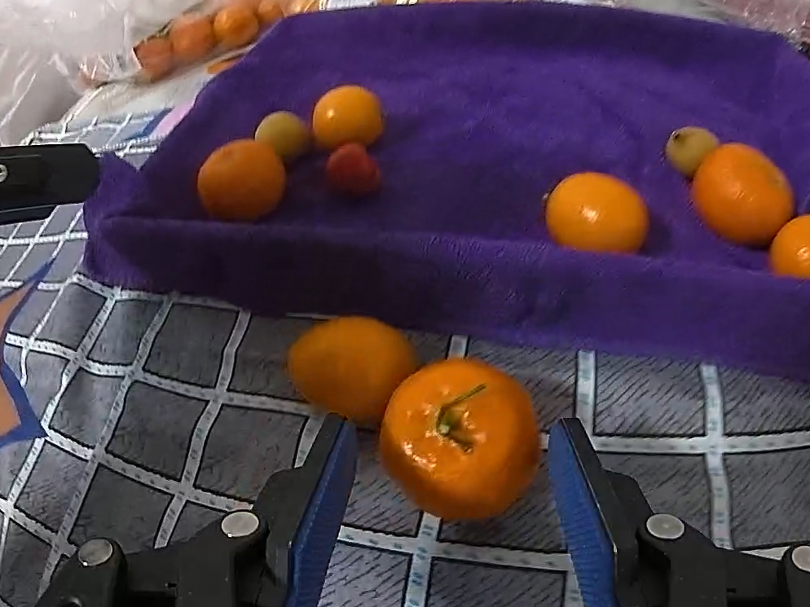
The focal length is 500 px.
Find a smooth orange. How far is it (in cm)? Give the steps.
Pixel: (458, 437)
Opposite edges: (459, 358), (459, 519)
Apparent size = 519 - 358 = 161 px
True size ≈ 4.0 cm
Distance = focal length · true size / apparent size = 500 · 4.0 / 161 = 12.4 cm
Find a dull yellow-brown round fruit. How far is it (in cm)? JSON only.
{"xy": [286, 132], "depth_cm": 22.2}
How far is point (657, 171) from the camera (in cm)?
20.4
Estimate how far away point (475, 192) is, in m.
0.207
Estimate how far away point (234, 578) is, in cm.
6.3
